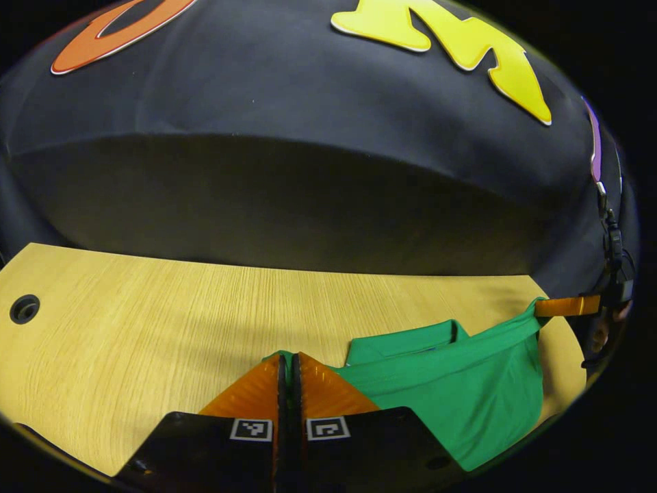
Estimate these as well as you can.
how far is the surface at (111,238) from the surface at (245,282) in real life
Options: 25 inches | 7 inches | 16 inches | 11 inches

7 inches

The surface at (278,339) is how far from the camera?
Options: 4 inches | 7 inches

7 inches

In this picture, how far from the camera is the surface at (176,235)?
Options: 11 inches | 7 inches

7 inches

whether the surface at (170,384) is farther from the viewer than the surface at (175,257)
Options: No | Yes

No

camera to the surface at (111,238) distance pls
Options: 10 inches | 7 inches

7 inches

